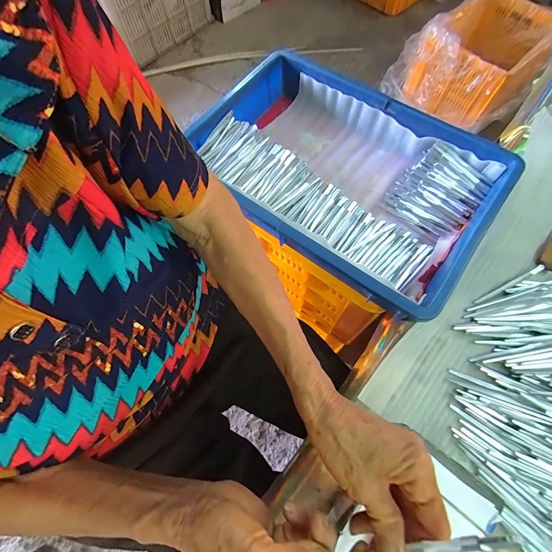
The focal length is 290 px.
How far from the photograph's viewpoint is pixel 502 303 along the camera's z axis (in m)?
0.37

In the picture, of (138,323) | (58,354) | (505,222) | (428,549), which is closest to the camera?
(428,549)

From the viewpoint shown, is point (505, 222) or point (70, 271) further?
point (505, 222)

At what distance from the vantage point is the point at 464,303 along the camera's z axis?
14.82 inches

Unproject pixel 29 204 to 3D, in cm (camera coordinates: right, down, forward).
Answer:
(-13.9, -4.0, 16.6)

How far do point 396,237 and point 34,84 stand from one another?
41.3 cm

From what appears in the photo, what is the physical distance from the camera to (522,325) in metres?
0.36

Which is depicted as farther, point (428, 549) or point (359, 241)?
point (359, 241)

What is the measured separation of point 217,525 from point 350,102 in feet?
1.90

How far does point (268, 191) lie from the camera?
456 millimetres

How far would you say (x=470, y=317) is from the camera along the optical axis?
1.215 feet

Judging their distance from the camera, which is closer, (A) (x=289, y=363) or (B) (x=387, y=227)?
(A) (x=289, y=363)

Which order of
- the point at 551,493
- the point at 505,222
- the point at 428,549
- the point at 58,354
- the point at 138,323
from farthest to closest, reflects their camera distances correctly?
the point at 505,222
the point at 551,493
the point at 138,323
the point at 58,354
the point at 428,549

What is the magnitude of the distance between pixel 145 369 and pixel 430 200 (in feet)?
1.45

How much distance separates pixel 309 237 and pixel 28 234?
0.912 ft

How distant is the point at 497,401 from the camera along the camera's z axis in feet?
1.08

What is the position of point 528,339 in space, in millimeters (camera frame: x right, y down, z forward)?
(300, 75, 350)

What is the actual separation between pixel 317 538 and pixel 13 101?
0.30 meters

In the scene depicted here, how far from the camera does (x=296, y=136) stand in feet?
1.79

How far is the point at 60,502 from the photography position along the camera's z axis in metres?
0.22

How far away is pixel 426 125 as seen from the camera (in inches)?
17.82

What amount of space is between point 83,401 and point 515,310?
470 mm

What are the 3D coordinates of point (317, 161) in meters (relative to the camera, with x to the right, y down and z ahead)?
(0.075, -0.203, 0.524)
